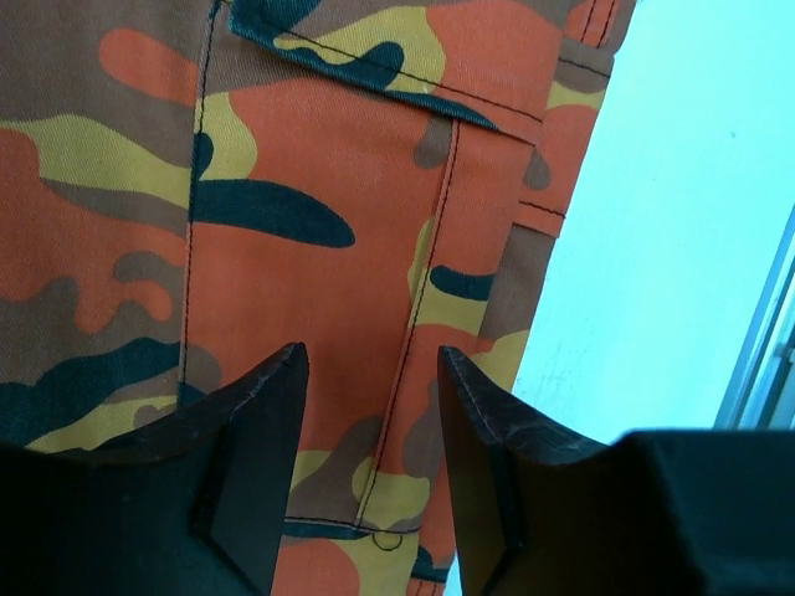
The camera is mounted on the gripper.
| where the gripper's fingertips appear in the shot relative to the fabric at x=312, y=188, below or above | below |
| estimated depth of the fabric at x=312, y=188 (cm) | 15 |
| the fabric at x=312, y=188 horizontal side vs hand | left |
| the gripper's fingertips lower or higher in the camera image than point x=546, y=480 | higher |
